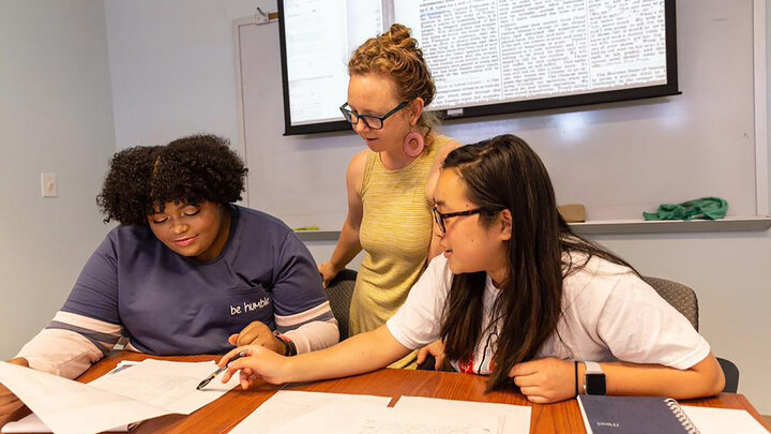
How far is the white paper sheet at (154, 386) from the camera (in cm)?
93.6
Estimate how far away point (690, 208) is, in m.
1.911
